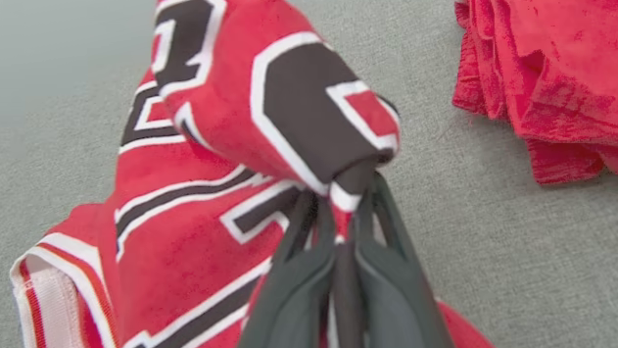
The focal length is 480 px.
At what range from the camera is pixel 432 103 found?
9.93 inches

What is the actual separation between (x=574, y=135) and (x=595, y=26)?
53 millimetres

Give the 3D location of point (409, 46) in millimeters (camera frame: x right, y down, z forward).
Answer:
(62, -78, 286)

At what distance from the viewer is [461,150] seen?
9.06 inches

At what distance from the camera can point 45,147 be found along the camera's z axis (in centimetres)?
37.6

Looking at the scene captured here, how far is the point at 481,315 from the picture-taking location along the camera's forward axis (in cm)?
18.9

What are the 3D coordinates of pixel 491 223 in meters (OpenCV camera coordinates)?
(0.077, 0.021, 0.206)

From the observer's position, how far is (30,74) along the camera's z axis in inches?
29.06

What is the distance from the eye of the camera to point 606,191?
0.195m

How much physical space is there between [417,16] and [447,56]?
0.050 meters

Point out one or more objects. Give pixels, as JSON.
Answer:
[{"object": "fabric", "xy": [271, 83]}]

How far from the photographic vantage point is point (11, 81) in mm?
747

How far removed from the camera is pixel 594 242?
0.187m
